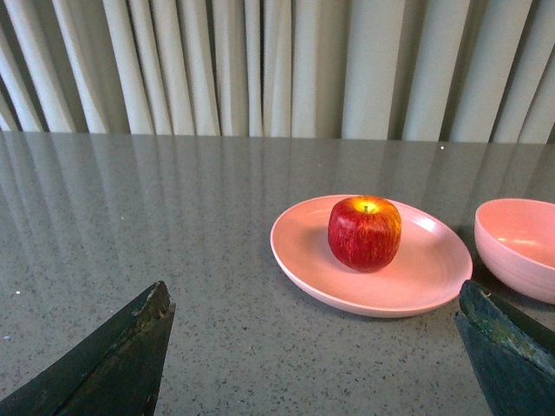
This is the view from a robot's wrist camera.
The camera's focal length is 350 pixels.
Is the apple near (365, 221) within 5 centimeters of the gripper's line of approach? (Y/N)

N

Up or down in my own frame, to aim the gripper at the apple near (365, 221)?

Down

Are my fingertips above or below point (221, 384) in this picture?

Above

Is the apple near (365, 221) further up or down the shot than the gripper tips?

Up

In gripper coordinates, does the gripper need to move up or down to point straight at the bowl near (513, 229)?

Down

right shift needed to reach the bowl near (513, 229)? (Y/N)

Y

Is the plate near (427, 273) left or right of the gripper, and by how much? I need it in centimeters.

Right 13.9 centimeters

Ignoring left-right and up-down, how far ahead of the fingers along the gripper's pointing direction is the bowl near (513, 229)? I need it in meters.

0.236 meters

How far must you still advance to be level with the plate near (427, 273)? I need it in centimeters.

18.6 centimeters

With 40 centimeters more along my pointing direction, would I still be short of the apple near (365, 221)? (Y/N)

N

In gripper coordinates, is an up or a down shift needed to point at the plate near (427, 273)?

Down

